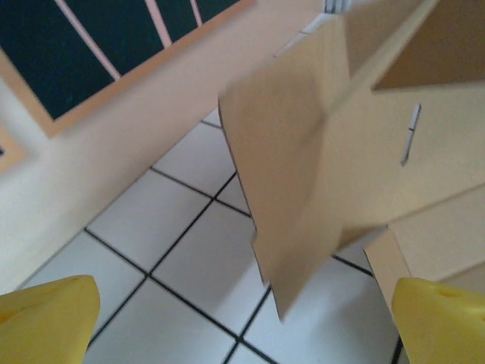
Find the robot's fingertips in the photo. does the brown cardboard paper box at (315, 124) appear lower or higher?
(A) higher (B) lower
A
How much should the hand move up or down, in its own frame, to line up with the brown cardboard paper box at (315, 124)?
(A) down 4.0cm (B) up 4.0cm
B
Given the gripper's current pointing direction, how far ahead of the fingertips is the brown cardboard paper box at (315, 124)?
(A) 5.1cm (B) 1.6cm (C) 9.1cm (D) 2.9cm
A
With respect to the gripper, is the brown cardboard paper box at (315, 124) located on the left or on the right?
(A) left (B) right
B
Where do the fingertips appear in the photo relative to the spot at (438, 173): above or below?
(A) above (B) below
B
